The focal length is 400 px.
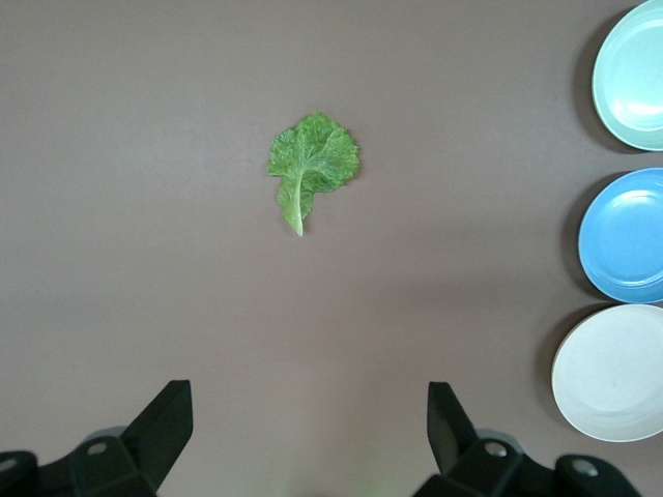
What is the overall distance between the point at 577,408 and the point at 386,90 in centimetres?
57.3

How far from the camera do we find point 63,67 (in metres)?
0.571

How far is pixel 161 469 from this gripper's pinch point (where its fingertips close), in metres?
0.059

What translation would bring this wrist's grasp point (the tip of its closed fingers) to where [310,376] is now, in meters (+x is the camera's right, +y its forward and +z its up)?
(-0.029, 0.482, -0.137)

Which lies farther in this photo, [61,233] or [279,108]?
[61,233]

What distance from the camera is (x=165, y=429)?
130mm

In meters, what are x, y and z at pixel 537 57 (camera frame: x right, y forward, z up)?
(0.283, 0.556, 0.274)

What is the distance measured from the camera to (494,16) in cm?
54.8

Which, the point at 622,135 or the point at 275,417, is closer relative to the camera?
the point at 622,135

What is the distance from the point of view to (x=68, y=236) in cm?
61.4

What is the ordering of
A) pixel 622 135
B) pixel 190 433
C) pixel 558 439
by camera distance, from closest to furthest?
pixel 190 433
pixel 622 135
pixel 558 439

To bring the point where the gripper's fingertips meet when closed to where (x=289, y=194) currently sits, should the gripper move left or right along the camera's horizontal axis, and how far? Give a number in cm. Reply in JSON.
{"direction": "left", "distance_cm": 5.6}

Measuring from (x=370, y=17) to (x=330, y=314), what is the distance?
43.3 cm

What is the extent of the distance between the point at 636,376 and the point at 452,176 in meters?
0.433

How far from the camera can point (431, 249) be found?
0.607m

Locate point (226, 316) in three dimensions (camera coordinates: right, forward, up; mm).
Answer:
(-171, 632, -100)

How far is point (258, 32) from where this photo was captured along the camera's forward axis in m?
0.558

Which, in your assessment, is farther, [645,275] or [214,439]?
[214,439]

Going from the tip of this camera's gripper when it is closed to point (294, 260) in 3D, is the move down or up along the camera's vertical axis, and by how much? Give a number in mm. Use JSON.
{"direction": "up", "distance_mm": 51}

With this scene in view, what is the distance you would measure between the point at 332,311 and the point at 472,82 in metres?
0.392

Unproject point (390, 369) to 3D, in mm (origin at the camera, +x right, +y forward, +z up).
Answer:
(88, 641, -186)

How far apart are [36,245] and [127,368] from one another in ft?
0.779

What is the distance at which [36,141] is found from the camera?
59.0 centimetres

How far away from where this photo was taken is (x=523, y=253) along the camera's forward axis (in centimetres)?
60.5

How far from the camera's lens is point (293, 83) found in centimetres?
56.9

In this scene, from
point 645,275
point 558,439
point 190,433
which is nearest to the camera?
point 190,433

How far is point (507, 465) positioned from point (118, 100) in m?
0.657
